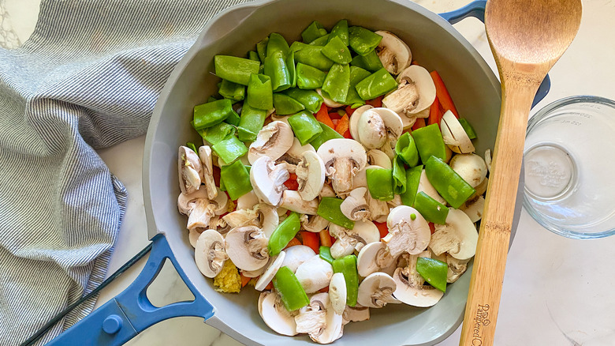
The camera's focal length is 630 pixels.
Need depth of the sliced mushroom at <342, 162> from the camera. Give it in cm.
It's 52cm away.
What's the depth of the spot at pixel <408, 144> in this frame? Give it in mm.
Maybe 522mm.
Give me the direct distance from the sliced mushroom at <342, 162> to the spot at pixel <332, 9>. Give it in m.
0.13m
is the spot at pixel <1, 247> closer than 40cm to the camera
No.
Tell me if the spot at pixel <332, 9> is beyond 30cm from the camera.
Yes.
